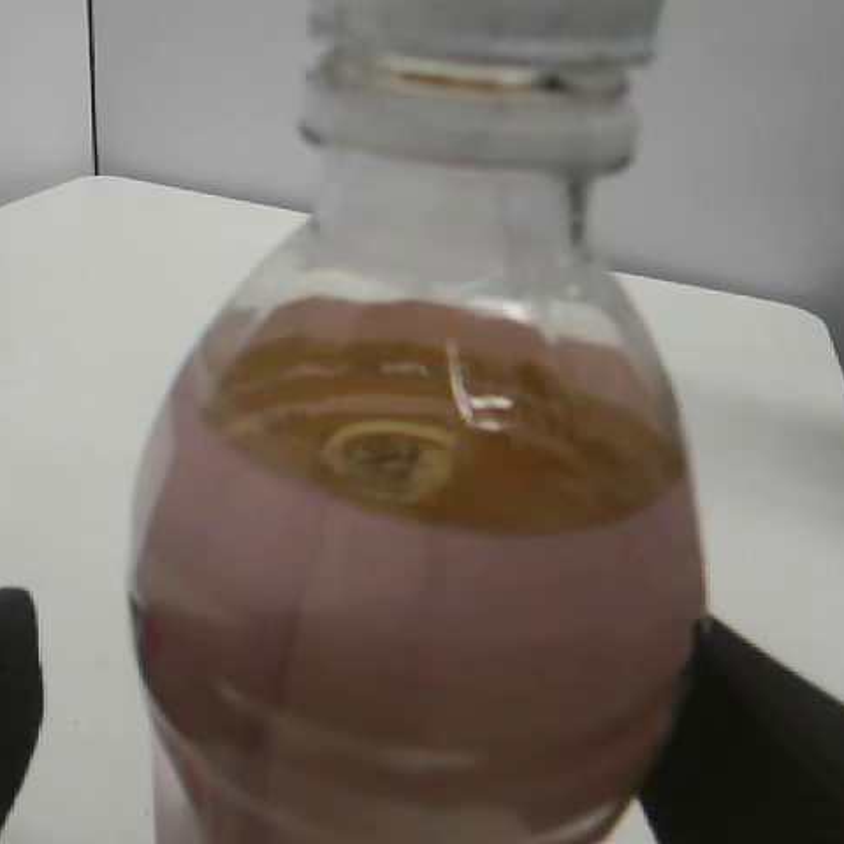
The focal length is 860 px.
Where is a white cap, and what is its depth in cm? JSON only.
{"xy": [542, 34], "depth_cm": 55.7}
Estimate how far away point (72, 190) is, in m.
0.661
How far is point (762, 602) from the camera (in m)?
0.295
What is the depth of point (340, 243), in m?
0.598
